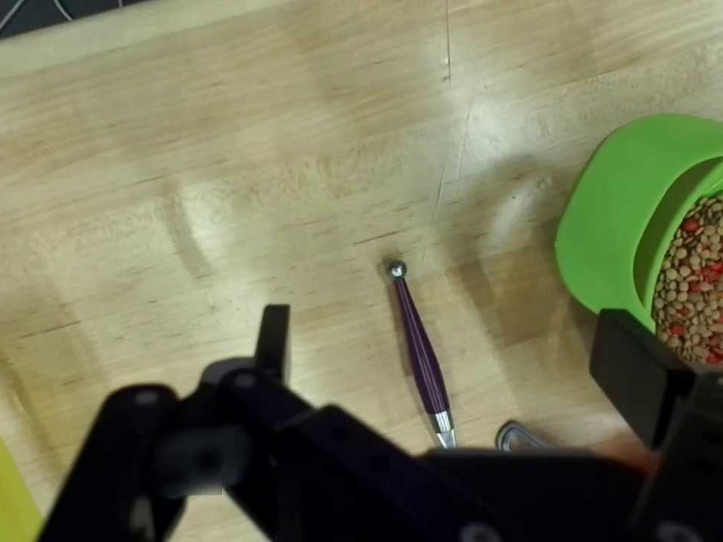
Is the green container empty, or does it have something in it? It has many small brown and red pieces in it.
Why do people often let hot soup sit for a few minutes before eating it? They let it cool so that it doesn't burn their mouth.
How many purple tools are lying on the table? There is one purple tool on the table.
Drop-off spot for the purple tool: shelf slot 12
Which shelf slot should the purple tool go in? Shelf slot 12
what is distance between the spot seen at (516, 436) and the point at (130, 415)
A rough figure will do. Close to 0.26 metres.
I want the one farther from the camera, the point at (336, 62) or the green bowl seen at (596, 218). Probably the point at (336, 62).
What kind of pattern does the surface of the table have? It has a light wood grain with some dark streaks and scratches.
